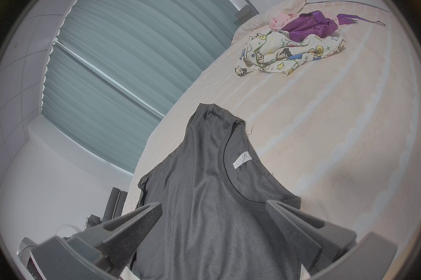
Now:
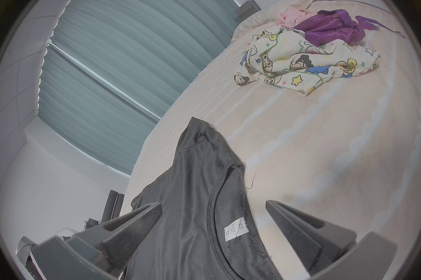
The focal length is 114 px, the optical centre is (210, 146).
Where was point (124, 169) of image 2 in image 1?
[127, 167]
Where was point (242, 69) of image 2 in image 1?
[241, 62]
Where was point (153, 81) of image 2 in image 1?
[158, 79]
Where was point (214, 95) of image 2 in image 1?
[218, 86]
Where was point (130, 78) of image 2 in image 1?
[136, 76]
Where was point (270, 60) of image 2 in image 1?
[262, 54]
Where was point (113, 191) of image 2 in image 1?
[116, 188]
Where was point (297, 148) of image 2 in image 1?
[280, 104]
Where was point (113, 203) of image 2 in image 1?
[115, 200]
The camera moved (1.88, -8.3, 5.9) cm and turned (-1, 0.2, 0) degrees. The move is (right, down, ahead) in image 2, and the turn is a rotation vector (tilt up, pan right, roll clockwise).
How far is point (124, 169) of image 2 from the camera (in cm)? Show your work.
Match in image 1: (127, 167)
Lens distortion: too large to triangulate
Depth by eye ~ 201.7 cm
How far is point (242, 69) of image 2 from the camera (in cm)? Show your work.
Match in image 1: (241, 62)
Lens distortion: too large to triangulate
Depth by eye ~ 25.0 cm
